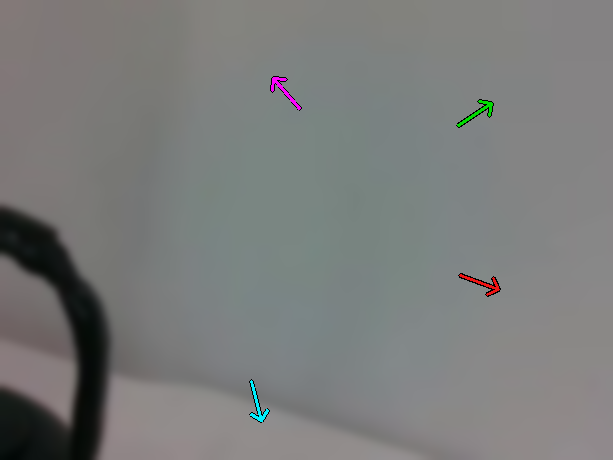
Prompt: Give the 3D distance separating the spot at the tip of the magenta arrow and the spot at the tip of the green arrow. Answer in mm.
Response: Approximately 155 mm.

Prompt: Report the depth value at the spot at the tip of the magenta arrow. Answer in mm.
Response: Approximately 424 mm.

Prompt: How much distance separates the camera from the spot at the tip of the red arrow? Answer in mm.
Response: Approximately 411 mm.

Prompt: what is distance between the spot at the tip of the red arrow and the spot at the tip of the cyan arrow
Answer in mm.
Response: Approximately 188 mm.

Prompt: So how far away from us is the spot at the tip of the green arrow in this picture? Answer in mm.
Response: Approximately 397 mm.

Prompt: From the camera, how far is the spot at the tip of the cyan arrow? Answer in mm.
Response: Approximately 401 mm.

